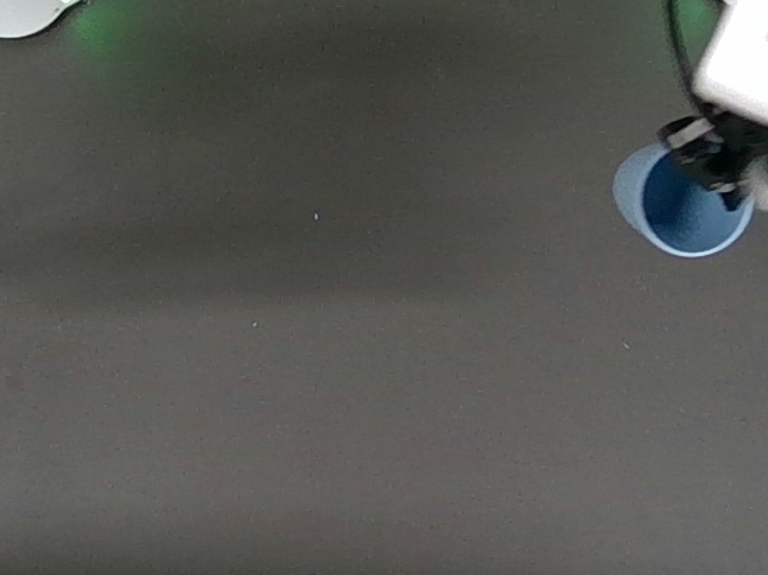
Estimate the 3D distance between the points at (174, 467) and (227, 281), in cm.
23.4
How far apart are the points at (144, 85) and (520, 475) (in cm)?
71.1
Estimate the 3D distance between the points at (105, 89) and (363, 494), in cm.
64.7
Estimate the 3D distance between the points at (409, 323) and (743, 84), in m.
0.71
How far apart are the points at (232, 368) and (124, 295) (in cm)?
16.6
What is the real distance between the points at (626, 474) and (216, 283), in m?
0.54
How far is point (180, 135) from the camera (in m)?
1.20
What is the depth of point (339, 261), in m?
1.13
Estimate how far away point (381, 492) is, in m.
1.03
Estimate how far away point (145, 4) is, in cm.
127.9
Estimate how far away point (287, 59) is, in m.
1.23
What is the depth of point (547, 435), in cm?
104.2
